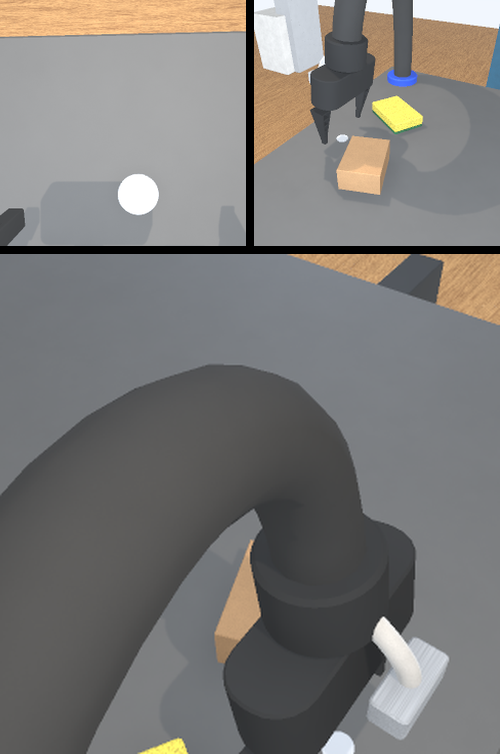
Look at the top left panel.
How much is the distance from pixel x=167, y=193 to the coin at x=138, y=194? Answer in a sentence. Measured in 3D, the distance from pixel x=167, y=193 to the coin at x=138, y=194 is 1.8 centimetres.
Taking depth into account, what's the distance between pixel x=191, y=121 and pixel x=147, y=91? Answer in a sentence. As the crow flies, pixel x=191, y=121 to pixel x=147, y=91 is 3.3 centimetres.
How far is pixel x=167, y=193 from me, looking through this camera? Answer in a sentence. Seen from the camera, pixel x=167, y=193 lies at a depth of 12.4 centimetres.
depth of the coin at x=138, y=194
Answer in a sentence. Relative to the camera, the coin at x=138, y=194 sits at a depth of 12.3 centimetres.
